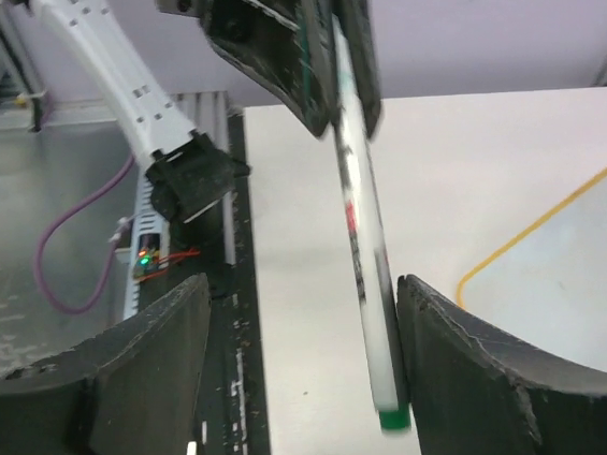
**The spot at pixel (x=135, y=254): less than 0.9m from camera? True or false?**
True

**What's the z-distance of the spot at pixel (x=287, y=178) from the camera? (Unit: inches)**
Somewhere near 26.6in.

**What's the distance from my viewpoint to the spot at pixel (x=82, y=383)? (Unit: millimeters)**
I'd say 65mm.

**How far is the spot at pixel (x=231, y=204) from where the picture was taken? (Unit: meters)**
It's 0.643m away.

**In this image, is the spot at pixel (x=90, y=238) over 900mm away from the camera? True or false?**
False

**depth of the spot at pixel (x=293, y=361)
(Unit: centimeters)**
Maybe 49.9cm.

